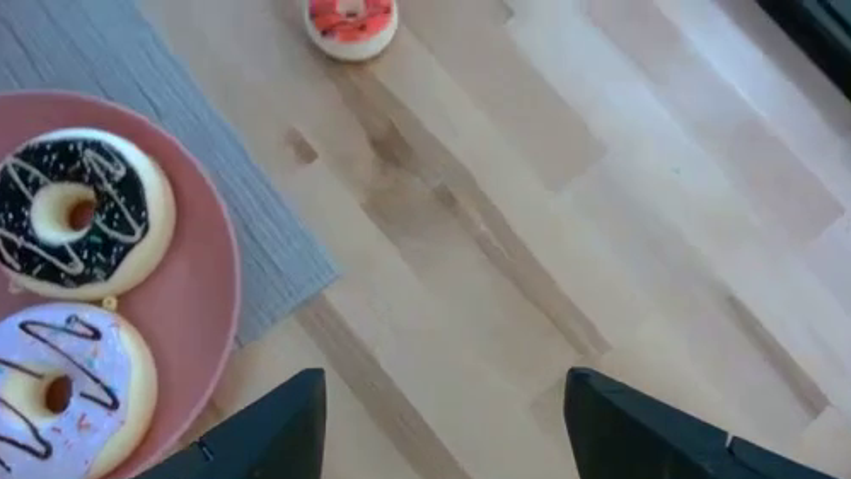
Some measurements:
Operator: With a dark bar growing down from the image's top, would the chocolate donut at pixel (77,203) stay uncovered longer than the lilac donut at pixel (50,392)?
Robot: no
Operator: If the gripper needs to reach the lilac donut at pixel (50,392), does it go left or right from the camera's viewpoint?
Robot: left
